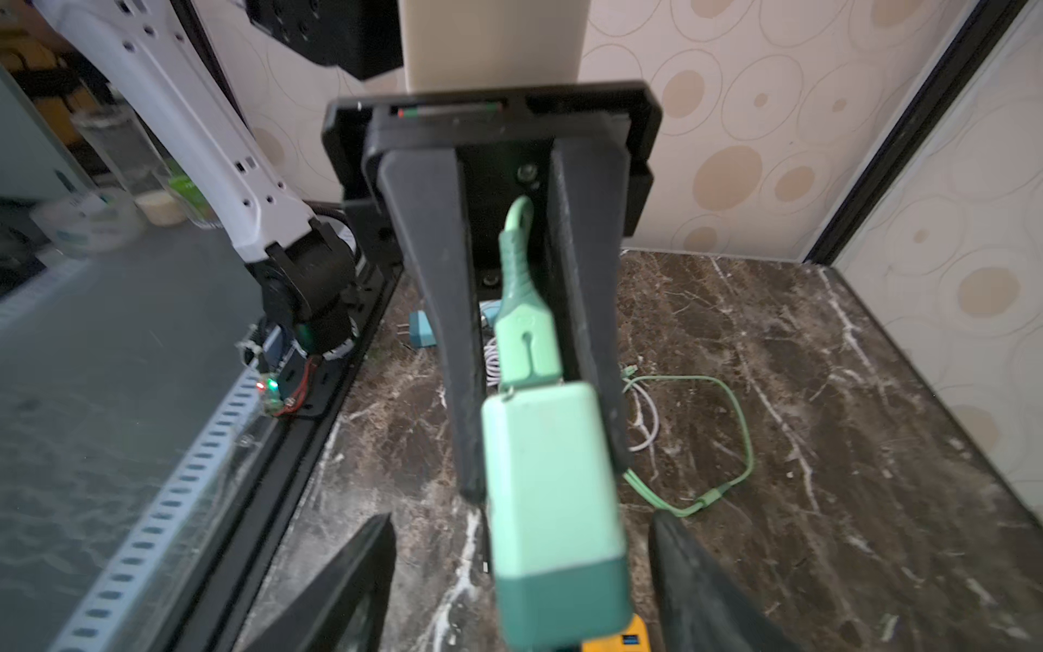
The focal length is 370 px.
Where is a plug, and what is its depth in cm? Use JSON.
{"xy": [553, 496], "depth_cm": 7.1}
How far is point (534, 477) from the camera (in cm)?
7.2
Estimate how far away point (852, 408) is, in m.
0.434
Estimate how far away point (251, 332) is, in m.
0.468
